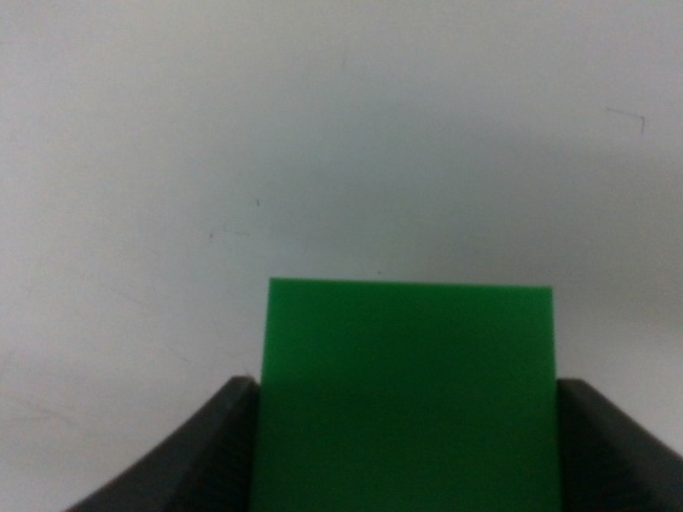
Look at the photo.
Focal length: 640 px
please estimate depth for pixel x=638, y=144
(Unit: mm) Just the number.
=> 240
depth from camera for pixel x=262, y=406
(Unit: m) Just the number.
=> 0.109
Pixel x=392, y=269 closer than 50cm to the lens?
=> Yes.
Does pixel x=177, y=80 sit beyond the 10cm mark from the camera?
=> Yes.
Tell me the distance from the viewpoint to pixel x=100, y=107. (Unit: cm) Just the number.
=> 24.1
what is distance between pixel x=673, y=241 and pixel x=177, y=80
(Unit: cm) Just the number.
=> 19.1
